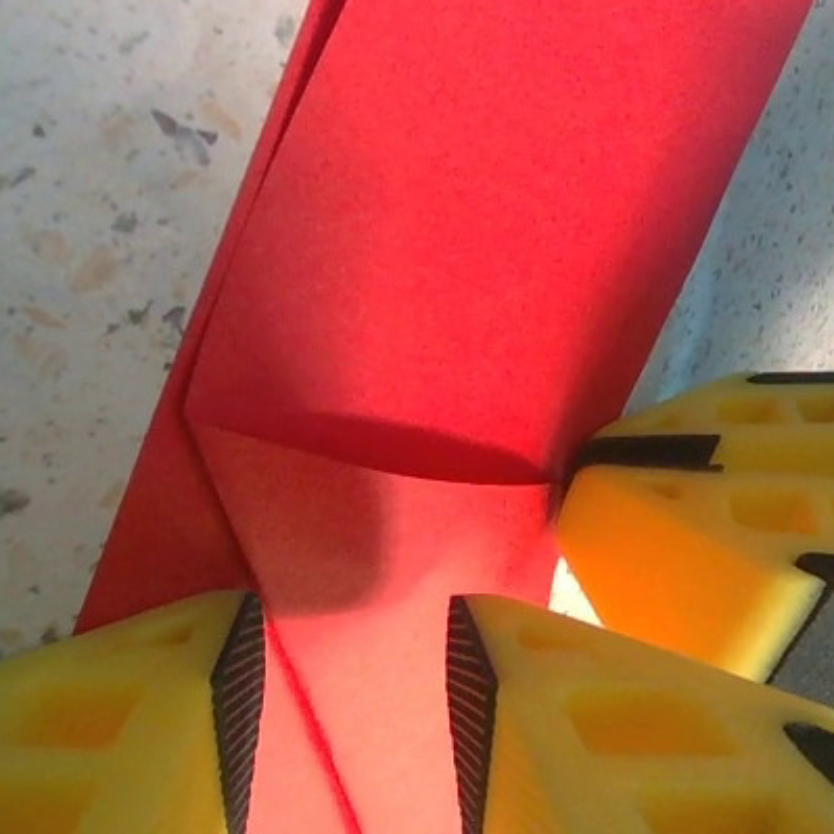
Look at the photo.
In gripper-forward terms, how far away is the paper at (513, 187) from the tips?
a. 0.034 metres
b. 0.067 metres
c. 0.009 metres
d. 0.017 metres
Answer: a.
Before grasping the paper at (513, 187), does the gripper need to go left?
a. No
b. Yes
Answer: a.
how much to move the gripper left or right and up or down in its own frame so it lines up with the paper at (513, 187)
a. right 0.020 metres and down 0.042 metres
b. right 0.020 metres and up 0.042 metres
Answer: b.
